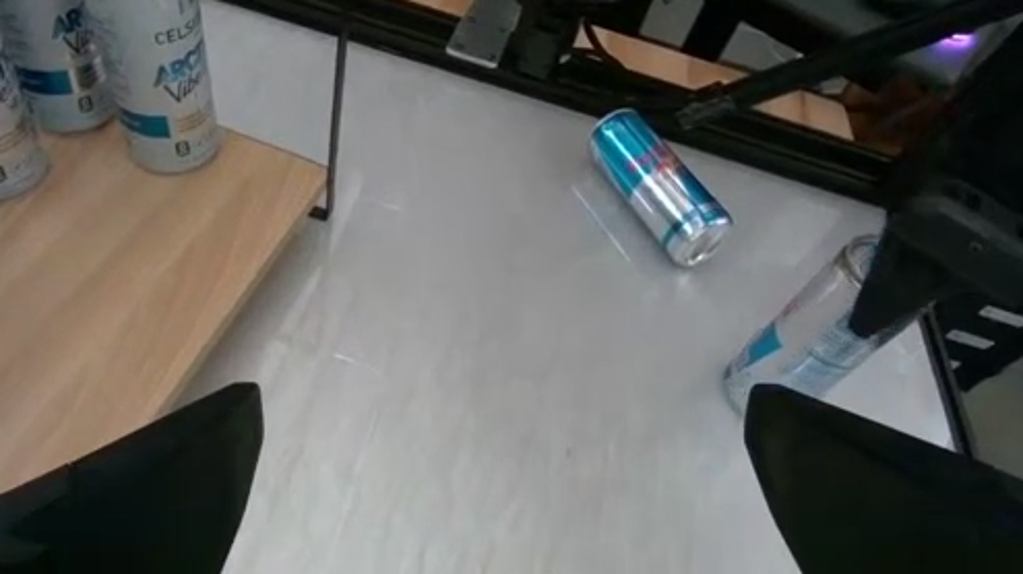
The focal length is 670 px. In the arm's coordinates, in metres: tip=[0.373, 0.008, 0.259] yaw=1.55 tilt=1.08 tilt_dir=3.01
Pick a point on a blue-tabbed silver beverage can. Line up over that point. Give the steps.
Blue-tabbed silver beverage can: pixel (807, 349)
Spot straight below the gripper: below the picture
Gap right in the picture ≈ 0.254 m
Gap up in the picture ≈ 0.181 m
Picture right, in the arm's axes = (cos(yaw), sin(yaw)) = (cos(1.55), sin(1.55)) = (0.021, 1.000)
Picture up, in the arm's axes = (-sin(yaw), cos(yaw)) = (-1.000, 0.021)
Move = gap right · picture right + gap up · picture up = 0.254 · (0.021, 1.000) + 0.181 · (-1.000, 0.021) = (-0.176, 0.258) m
Goal = tip + move = (0.373, 0.008) + (-0.176, 0.258) = (0.197, 0.266) m
Length of the move = √((-0.176)² + 0.258²) = 0.312 m
Lined up before the move (within 0.02 m)? 0.312 ≥ 0.02, so no
